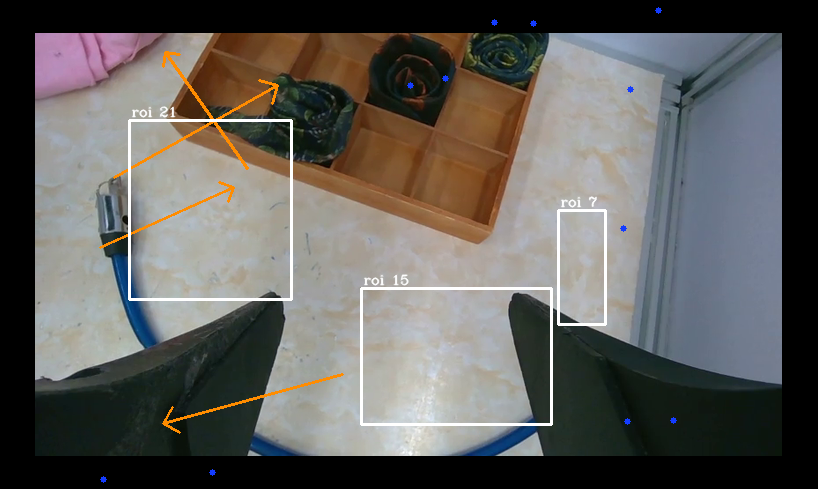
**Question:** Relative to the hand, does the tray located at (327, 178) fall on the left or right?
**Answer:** Easy: left.

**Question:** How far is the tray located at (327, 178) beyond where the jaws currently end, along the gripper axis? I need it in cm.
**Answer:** Around 22 centimeters to go.

